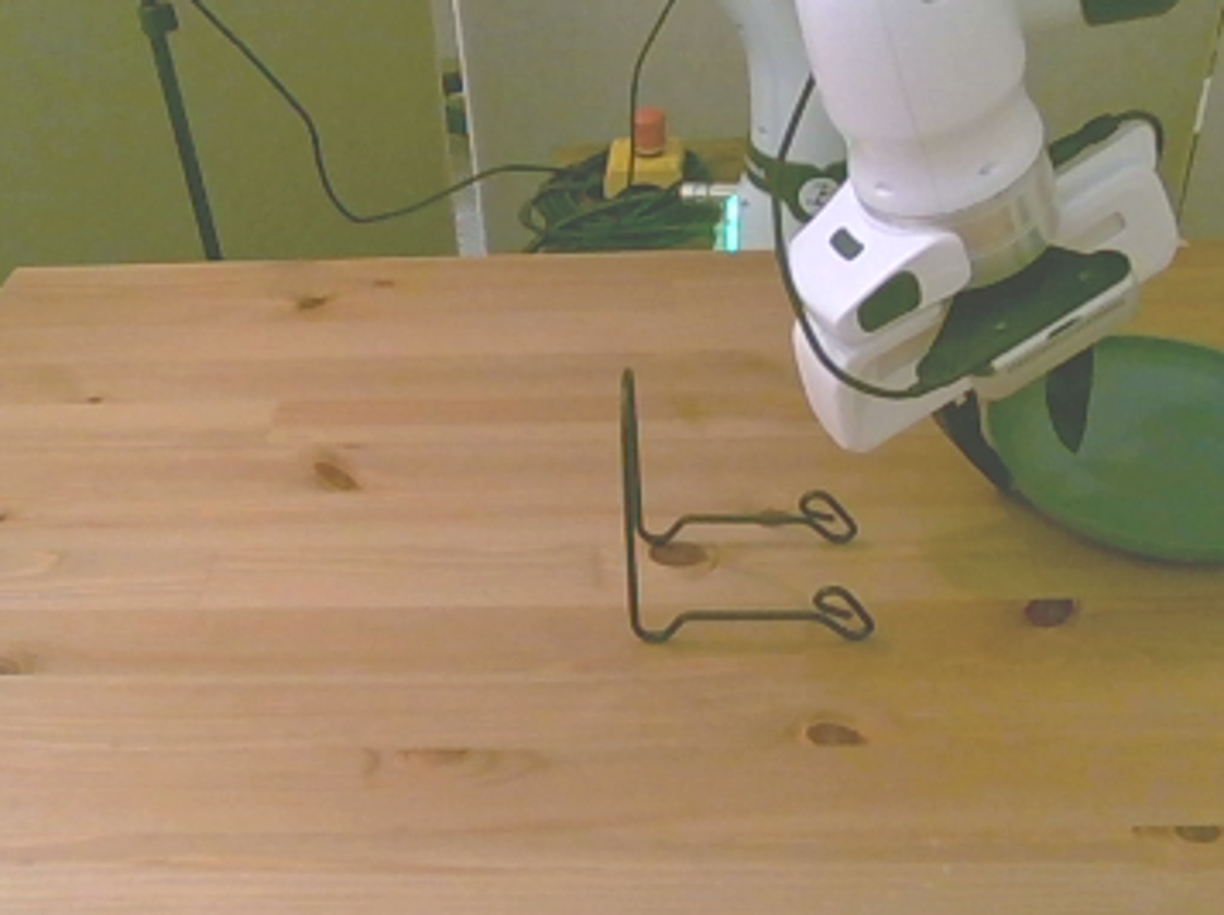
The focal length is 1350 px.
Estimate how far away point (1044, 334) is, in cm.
66.3
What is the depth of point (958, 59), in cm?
52.7
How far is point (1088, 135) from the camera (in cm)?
62.7
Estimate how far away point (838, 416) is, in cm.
63.8
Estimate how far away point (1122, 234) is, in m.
0.647
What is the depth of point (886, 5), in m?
0.514
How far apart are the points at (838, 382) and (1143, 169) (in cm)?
17.5
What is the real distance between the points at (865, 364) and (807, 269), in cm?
5.3
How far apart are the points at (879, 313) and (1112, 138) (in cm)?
14.7
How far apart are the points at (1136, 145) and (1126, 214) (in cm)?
3.3
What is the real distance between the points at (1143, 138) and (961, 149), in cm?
13.7
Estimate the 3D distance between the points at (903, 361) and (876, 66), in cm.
16.4
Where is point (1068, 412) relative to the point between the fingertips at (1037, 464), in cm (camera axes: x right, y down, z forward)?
0.9, -2.9, -2.2
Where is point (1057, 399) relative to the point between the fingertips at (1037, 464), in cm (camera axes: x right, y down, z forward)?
0.5, -3.7, -1.9
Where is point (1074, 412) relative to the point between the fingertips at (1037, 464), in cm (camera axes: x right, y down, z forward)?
1.1, -3.0, -2.8
